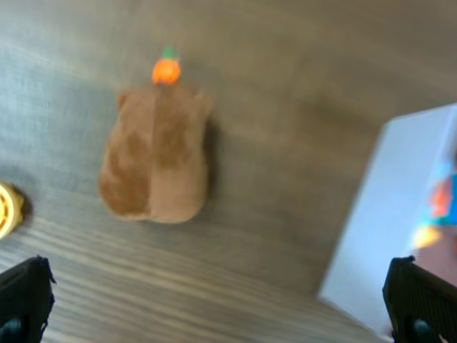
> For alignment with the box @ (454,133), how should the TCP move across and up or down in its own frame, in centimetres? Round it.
18cm right and 3cm down.
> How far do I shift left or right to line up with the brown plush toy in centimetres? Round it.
4cm left.
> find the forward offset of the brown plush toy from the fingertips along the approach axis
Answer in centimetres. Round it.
12cm.
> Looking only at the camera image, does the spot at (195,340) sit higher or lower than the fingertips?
Lower.
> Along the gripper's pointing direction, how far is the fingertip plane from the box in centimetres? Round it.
18cm.
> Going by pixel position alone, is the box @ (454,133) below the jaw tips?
No.
